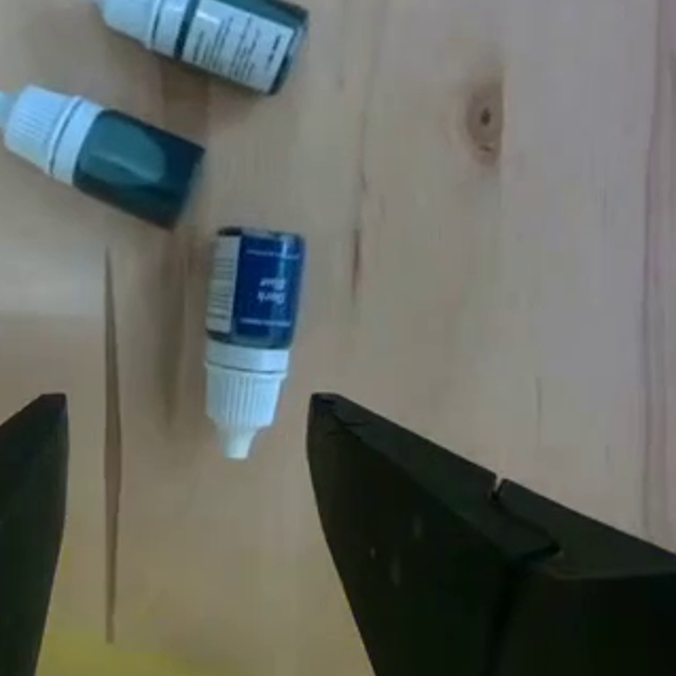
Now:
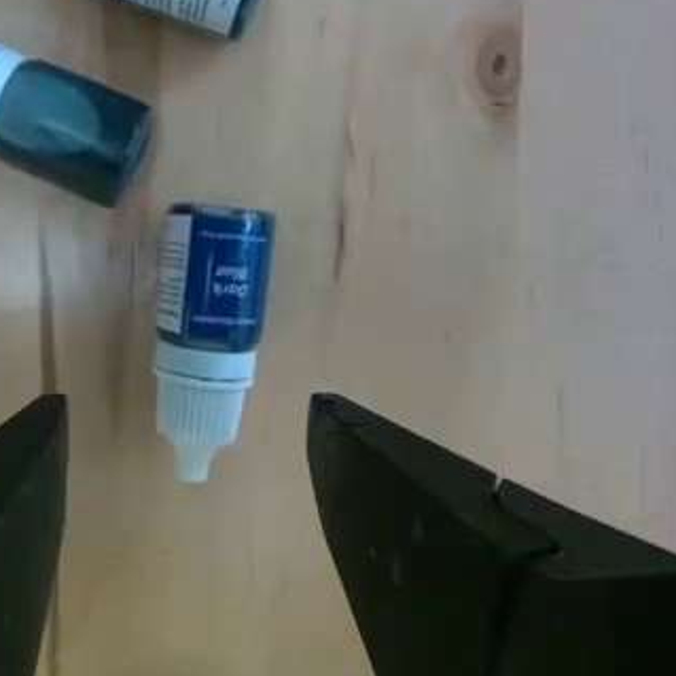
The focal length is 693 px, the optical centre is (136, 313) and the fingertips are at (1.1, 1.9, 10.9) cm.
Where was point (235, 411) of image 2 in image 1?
[272, 398]
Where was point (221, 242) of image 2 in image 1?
[264, 259]
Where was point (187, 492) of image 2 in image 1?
[232, 467]
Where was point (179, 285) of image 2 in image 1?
[229, 293]
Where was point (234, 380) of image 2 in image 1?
[271, 372]
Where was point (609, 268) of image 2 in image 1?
[576, 285]
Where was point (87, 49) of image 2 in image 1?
[148, 100]
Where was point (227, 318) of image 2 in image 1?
[268, 321]
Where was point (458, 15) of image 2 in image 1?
[452, 76]
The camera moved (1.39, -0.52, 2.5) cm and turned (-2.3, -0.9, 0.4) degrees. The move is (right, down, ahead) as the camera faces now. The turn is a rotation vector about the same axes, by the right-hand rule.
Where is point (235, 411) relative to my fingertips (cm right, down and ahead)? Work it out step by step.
Match in image 1: (272, 398)
Lens distortion: small
Corrected for the turn = (272, 398) rotated by (2.3, 0.9, -0.4) degrees = (283, 369)
Disparity in x = 283 - 235 = 48 px
Pixels from centre = 283 - 136 = 147 px
Depth = (focal length × move right - pixels from centre × move ahead) / disparity = (693 × 1.39 - 147 × 2.5) / 48 = (963.27 - 367.5) / 48 = 595.77 / 48 = 12.4 cm
Right of the camera = (x - centre x) × depth / focal length = (235 - 136) × 12.4 / 693 = 1.8 cm
Down from the camera = (y - centre y) × depth / focal length = (411 - 313) × 12.4 / 693 = 1.8 cm
Offset = (right, down, depth) - fingertips = (1.8, 1.8, 12.4) - (1.1, 1.9, 10.9) = (0.7, -0.1, 1.5) cm
Between the fingers? maybe
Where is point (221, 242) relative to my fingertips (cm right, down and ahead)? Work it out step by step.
Match in image 1: (264, 259)
Lens distortion: small
Corrected for the turn = (264, 259) rotated by (2.3, 0.9, -0.4) degrees = (275, 230)
Disparity in x = 275 - 221 = 54 px
Pixels from centre = 275 - 136 = 139 px
Depth = (focal length × move right - pixels from centre × move ahead) / disparity = (693 × 1.39 - 139 × 2.5) / 54 = (963.27 - 347.5) / 54 = 615.77 / 54 = 11.4 cm
Right of the camera = (x - centre x) × depth / focal length = (221 - 136) × 11.4 / 693 = 1.4 cm
Down from the camera = (y - centre y) × depth / focal length = (242 - 313) × 11.4 / 693 = -1.2 cm
Offset = (right, down, depth) - fingertips = (1.4, -1.2, 11.4) - (1.1, 1.9, 10.9) = (0.3, -3.1, 0.5) cm
Between the fingers? no
